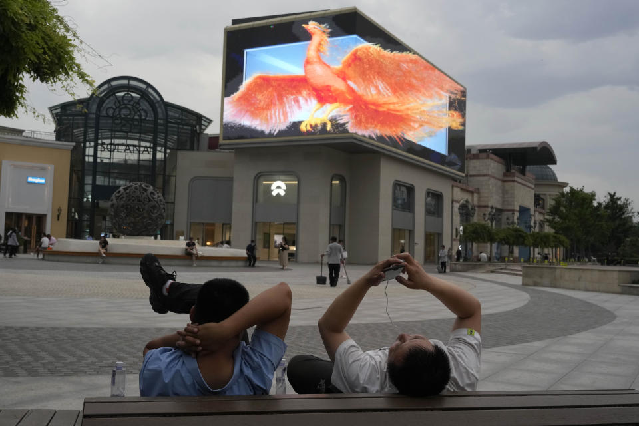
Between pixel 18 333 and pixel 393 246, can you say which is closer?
pixel 18 333

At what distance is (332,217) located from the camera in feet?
141

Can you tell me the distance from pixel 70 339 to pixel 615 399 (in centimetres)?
653

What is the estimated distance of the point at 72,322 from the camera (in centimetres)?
888

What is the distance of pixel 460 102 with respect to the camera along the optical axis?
5416cm

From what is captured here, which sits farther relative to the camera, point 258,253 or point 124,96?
point 124,96

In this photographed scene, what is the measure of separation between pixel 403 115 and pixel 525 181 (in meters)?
40.2

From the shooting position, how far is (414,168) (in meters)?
49.2

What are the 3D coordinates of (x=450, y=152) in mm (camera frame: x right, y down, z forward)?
(11679, -5439, 52594)

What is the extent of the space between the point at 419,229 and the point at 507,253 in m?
27.3

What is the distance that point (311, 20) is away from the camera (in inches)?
1594

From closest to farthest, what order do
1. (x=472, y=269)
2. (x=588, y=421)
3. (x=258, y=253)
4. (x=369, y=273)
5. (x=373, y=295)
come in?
(x=588, y=421), (x=369, y=273), (x=373, y=295), (x=472, y=269), (x=258, y=253)

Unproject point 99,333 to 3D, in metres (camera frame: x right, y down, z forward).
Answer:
(-2.96, 1.63, 7.93)

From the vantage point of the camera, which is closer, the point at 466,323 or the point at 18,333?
the point at 466,323

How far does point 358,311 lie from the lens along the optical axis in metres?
11.7

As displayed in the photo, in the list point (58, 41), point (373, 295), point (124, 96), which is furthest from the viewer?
point (124, 96)

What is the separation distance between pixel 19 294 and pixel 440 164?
42.7 meters

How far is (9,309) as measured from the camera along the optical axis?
1015cm

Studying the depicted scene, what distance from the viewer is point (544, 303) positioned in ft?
49.1

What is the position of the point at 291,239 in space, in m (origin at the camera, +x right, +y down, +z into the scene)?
(-2.01, 1.97, 42.94)

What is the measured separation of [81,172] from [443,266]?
36.0 metres

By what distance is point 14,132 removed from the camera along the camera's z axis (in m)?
71.1

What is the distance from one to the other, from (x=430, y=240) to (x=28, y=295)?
44.3 meters
